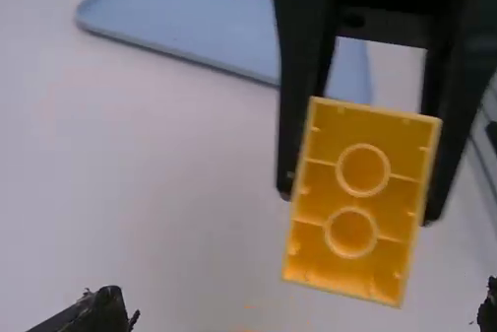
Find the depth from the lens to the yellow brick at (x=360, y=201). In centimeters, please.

9.8 cm.

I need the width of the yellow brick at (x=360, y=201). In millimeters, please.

32 mm.

